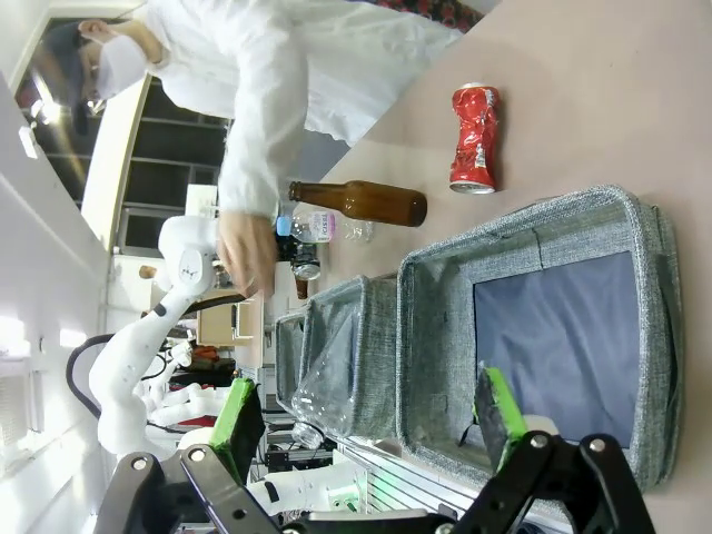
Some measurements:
- the red can located at (472, 138) observed depth: 0.419 meters
- z offset the spot at (345, 433) from the spot at (628, 110): 0.213 meters
- the spot at (417, 448)–the red can located at (472, 138) distance: 0.346 meters
- range to the spot at (532, 462): 0.083 meters
- less depth (the spot at (651, 167) vs the spot at (417, 448)): the spot at (651, 167)
- the spot at (105, 142) z-depth: 4.450 meters
- lens-to-spot at (283, 398) distance: 0.986 meters
